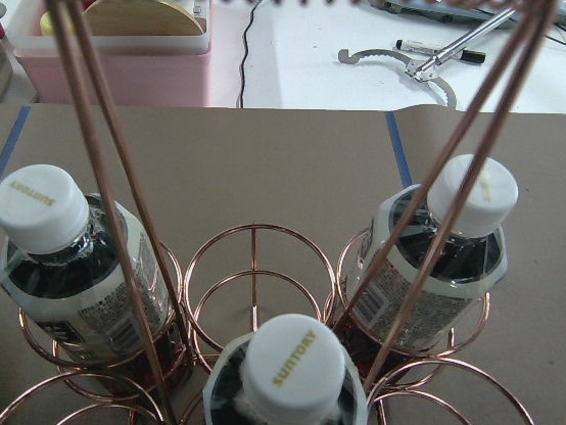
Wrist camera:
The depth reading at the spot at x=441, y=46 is 79.8 cm.
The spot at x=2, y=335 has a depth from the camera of 35.5 cm.
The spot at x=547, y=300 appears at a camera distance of 40.6 cm.
